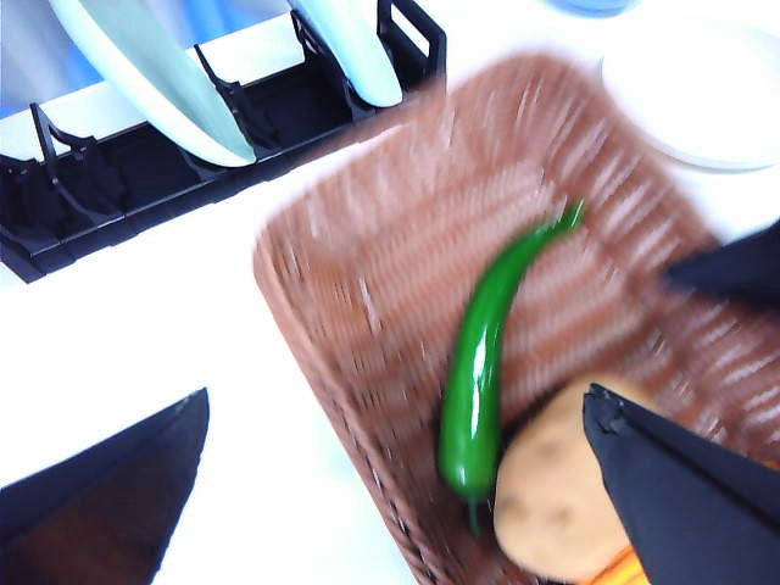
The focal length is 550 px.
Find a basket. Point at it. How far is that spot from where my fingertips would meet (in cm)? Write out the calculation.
Where the fingertips would meet: at (398, 405), depth ≈ 13.3 cm
Basket: at (369, 265), depth ≈ 37.0 cm
Forward = object depth − fingertip depth = 37.0 − 13.3 = 23.7 cm
Right of the fingertips ≈ -2.0 cm
Down from the fingertips ≈ -4.6 cm
Distance = √(forward² + right² + down²) = √(23.7² + (-2.0)² + (-4.6)²) = 24.2 cm
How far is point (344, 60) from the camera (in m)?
0.412
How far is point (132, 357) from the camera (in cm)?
42.0
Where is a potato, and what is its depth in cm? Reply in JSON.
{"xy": [551, 490], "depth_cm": 8.4}
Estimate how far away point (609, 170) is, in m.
0.365
